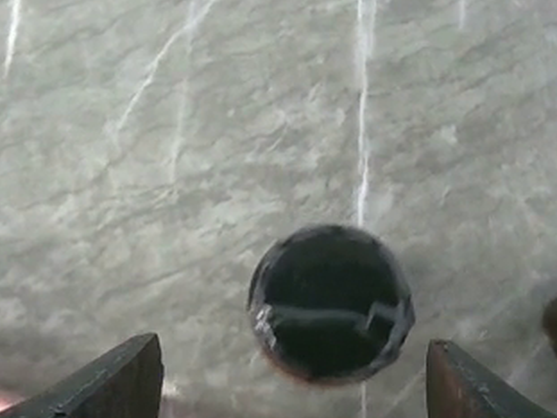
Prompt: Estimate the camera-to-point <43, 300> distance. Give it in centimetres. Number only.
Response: 28.0

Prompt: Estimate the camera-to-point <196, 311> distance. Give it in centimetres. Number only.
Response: 27.8

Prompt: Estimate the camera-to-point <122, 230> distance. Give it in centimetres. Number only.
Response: 28.6

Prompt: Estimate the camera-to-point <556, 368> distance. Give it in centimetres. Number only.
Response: 26.9

